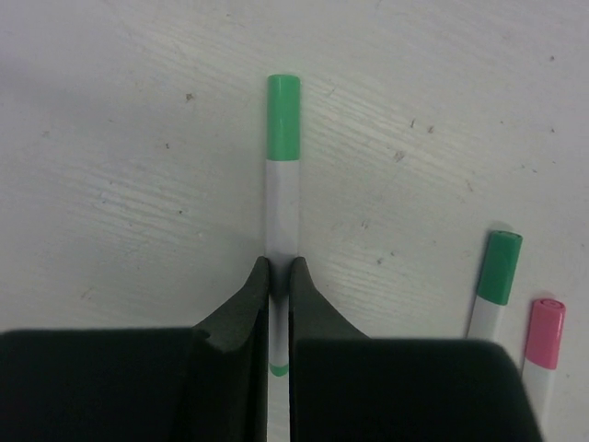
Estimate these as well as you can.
Range to the point at <102, 29> (mm)? A rough figure will do. Return JSON.
Answer:
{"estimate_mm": 125}
Distance of the green cap at <497, 268> relative to the point at <502, 327> (mm)? A rough figure will do. Return JSON.
Answer:
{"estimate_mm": 36}
What depth would a depth sensor at the camera report for the green cap at <497, 268> (mm)? A rough figure will do. Return JSON.
Answer:
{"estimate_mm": 152}
How far is the pink cap at <543, 332> from me, looking through this camera (mm)? A rough figure will do. Return JSON.
Answer:
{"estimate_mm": 163}
Please report the distance between the lens and the point at <558, 324>. Give it in mm. A rough figure will do. Return JSON.
Answer:
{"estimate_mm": 160}
Compute the depth of the point at <496, 105> in camera coordinates. Give it in mm. A rough figure will do. Return JSON.
Answer:
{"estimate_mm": 142}
I'd like to know the distance between the pink cap at <543, 332> and the point at <273, 112>. Give it in mm. A rough figure will do. Return JSON.
Answer:
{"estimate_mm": 155}
